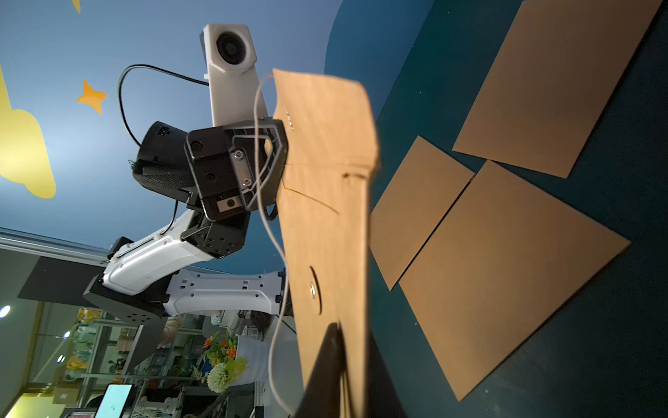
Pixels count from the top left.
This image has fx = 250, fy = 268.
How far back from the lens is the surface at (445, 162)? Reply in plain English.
The surface at (445, 162) has a depth from the camera of 42.0 centimetres.
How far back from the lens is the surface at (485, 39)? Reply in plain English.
The surface at (485, 39) has a depth from the camera of 41.7 centimetres.
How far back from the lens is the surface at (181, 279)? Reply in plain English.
The surface at (181, 279) has a depth from the camera of 47.3 centimetres.
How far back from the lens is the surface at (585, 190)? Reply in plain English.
The surface at (585, 190) has a depth from the camera of 24.4 centimetres.
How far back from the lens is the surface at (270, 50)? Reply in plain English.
The surface at (270, 50) has a depth from the camera of 61.3 centimetres.
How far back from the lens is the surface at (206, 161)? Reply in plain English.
The surface at (206, 161) has a depth from the camera of 19.6 centimetres.
